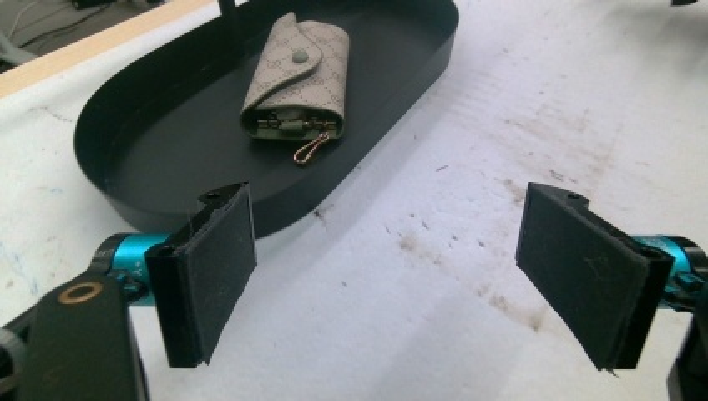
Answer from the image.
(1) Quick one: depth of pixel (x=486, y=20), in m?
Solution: 0.352 meters.
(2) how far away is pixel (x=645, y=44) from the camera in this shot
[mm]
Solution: 328 millimeters.
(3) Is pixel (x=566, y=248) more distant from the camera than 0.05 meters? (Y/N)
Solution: Y.
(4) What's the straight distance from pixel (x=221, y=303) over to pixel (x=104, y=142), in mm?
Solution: 192 millimeters.
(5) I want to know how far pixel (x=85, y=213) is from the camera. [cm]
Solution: 20.2 centimeters.
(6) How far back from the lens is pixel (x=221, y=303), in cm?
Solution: 8.2 centimeters.
